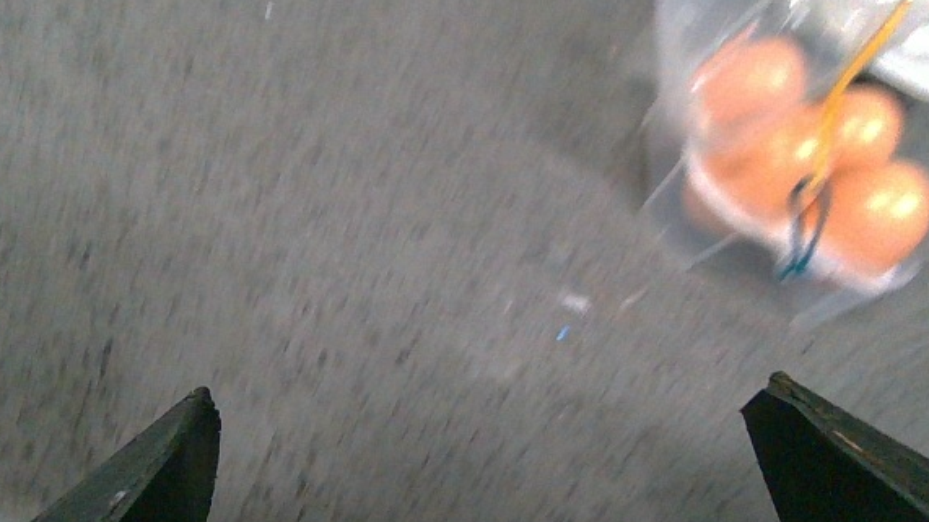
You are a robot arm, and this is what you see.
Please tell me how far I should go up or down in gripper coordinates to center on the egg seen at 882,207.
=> down: 0.9 in
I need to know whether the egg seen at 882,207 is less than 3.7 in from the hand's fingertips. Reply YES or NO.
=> NO
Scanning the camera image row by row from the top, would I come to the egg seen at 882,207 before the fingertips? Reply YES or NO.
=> YES
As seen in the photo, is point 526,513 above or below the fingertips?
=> below
